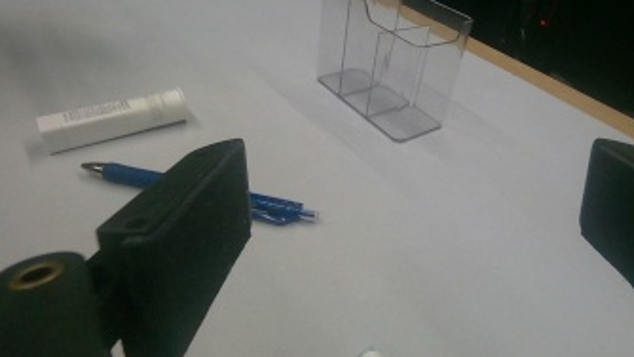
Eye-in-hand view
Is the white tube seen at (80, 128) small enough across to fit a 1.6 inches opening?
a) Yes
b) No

a) Yes

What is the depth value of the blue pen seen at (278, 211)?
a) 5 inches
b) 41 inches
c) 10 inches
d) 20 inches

c) 10 inches

